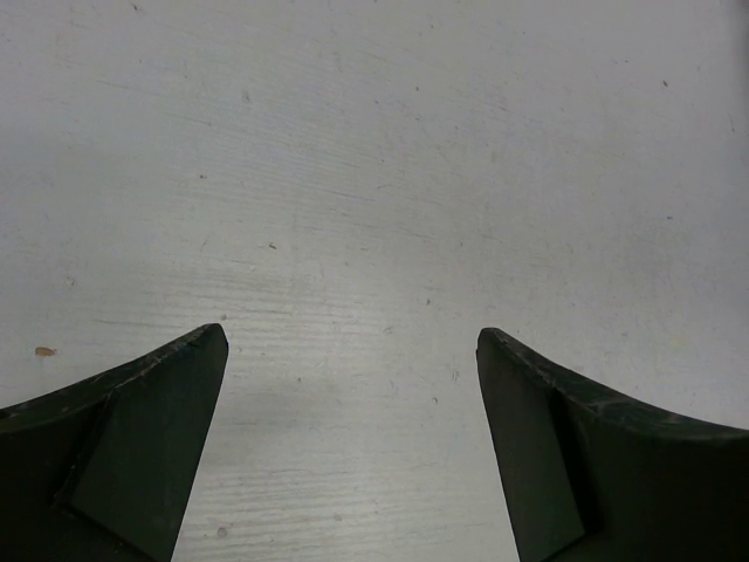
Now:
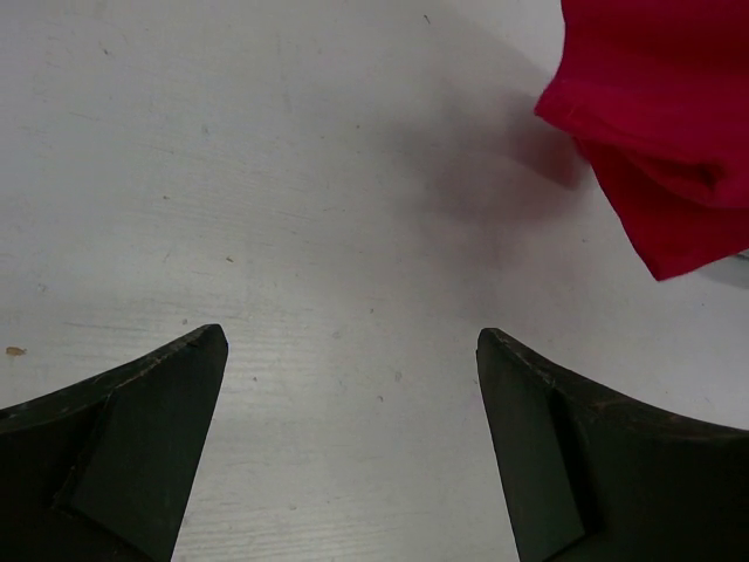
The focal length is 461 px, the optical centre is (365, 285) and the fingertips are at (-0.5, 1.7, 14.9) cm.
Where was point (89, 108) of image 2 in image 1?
[118, 74]
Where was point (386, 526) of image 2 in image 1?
[438, 538]
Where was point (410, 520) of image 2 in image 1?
[463, 532]
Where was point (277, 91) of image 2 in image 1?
[327, 49]
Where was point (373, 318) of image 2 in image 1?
[429, 310]
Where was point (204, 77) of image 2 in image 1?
[244, 35]
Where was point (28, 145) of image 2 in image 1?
[53, 120]
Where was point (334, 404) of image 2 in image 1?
[384, 407]
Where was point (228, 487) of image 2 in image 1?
[271, 497]
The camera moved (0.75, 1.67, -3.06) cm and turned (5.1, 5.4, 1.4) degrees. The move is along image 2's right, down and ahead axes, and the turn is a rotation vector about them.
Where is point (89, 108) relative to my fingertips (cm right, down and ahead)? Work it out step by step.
In image 1: (118, 74)
Lens distortion: small
With the camera's turn undone = (118, 74) rotated by (-5.1, -5.4, -1.4) degrees = (65, 118)
Parallax in x = 65 - 89 = -24 px
Pixels from centre = 65 - 365 = -300 px
Depth = (focal length × move right - pixels from centre × move ahead) / parallax = (461 × 0.75 - (-300) × (-3.06)) / (-24) = (345.75 - 918) / (-24) = -572.25 / (-24) = 23.8 cm
Right of the camera ≈ -14.5 cm
Down from the camera ≈ -9.3 cm
Offset = (right, down, depth) - fingertips = (-14.5, -9.3, 23.8) - (-0.5, 1.7, 14.9) = (-14.0, -11.0, 8.9) cm
Between the fingers? no
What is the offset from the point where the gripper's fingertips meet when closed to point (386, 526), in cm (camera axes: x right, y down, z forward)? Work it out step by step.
In image 1: (438, 538)
Lens distortion: small
With the camera's turn undone = (438, 538) rotated by (-5.1, -5.4, -1.4) degrees = (404, 590)
Parallax in y = 590 - 526 = 64 px
Pixels from centre = 590 - 285 = 305 px
Depth = (focal length × move down - pixels from centre × move ahead) / parallax = (461 × 1.67 - 305 × (-3.06)) / 64 = (769.87 - (-933.3)) / 64 = 1703.17 / 64 = 26.6 cm
Right of the camera = (x - centre x) × depth / focal length = (386 - 365) × 26.6 / 461 = 1.2 cm
Down from the camera = (y - centre y) × depth / focal length = (526 - 285) × 26.6 / 461 = 13.9 cm
Offset = (right, down, depth) - fingertips = (1.2, 13.9, 26.6) - (-0.5, 1.7, 14.9) = (1.7, 12.2, 11.7) cm
Between the fingers? no
